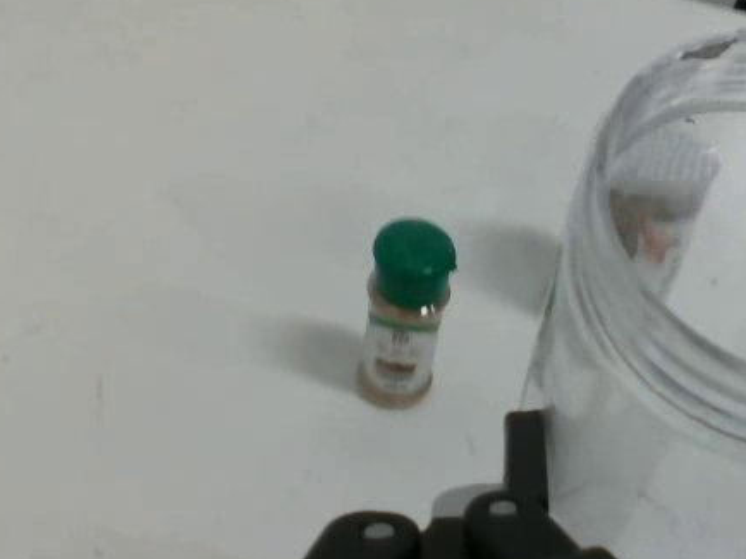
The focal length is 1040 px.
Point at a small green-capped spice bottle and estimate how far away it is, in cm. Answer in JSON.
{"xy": [415, 251], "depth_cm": 44.8}
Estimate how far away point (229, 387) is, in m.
0.506
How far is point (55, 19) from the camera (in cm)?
65.2
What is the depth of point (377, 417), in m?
0.512
